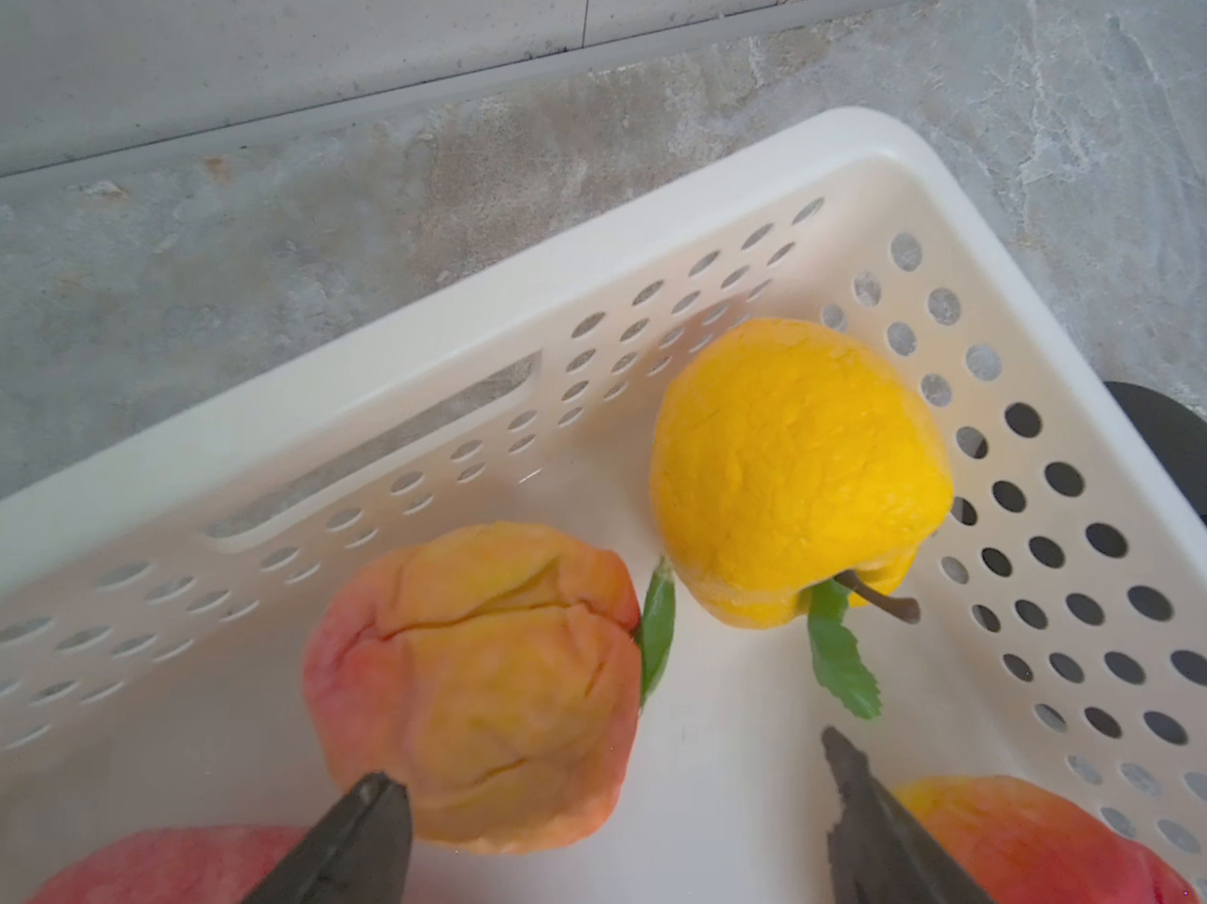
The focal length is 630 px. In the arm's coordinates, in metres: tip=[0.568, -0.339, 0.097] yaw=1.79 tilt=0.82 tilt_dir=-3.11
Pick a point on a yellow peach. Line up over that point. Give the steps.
Yellow peach: pixel (800, 466)
Going straight down, the gripper lands at: (615, 778)
Gap right in the image ≈ 0.033 m
Gap up in the image ≈ 0.049 m
Image right, in the arm's axes = (cos(yaw), sin(yaw)) = (cos(1.79), sin(1.79)) = (-0.217, 0.976)
Image up, in the arm's axes = (-sin(yaw), cos(yaw)) = (-0.976, -0.217)
Move = gap right × image right + gap up × image up = 0.033 × (-0.217, 0.976) + 0.049 × (-0.976, -0.217) = (-0.055, 0.022) m
Target = tip + move = (0.568, -0.339) + (-0.055, 0.022) = (0.513, -0.317) m
Distance to move = √((-0.055)² + 0.022²) = 0.059 m
Lined up before the move (within 0.02 m)? 0.059 ≥ 0.02, so no
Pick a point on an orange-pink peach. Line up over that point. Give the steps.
Orange-pink peach: pixel (478, 678)
Going straight down, the gripper lands at: (615, 778)
Gap right in the image ≈ -0.023 m
Gap up in the image ≈ 0.014 m
Image right, in the arm's axes = (cos(yaw), sin(yaw)) = (cos(1.79), sin(1.79)) = (-0.217, 0.976)
Image up, in the arm's axes = (-sin(yaw), cos(yaw)) = (-0.976, -0.217)
Move = gap right × image right + gap up × image up = -0.023 × (-0.217, 0.976) + 0.014 × (-0.976, -0.217) = (-0.009, -0.025) m
Target = tip + move = (0.568, -0.339) + (-0.009, -0.025) = (0.559, -0.364) m
Distance to move = √((-0.009)² + (-0.025)²) = 0.027 m
Lined up before the move (within 0.02 m)? 0.027 ≥ 0.02, so no
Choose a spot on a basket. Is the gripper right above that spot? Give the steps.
Basket: pixel (868, 135)
Going straight down, the gripper lands at: (615, 778)
Gap right in the image ≈ 0.045 m
Gap up in the image ≈ 0.107 m
Image right, in the arm's axes = (cos(yaw), sin(yaw)) = (cos(1.79), sin(1.79)) = (-0.217, 0.976)
Image up, in the arm's axes = (-sin(yaw), cos(yaw)) = (-0.976, -0.217)
Move = gap right × image right + gap up × image up = 0.045 × (-0.217, 0.976) + 0.107 × (-0.976, -0.217) = (-0.114, 0.021) m
Target = tip + move = (0.568, -0.339) + (-0.114, 0.021) = (0.454, -0.318) m
Distance to move = √((-0.114)² + 0.021²) = 0.116 m
Lined up (within 0.02 m)? 0.116 ≥ 0.02, so no
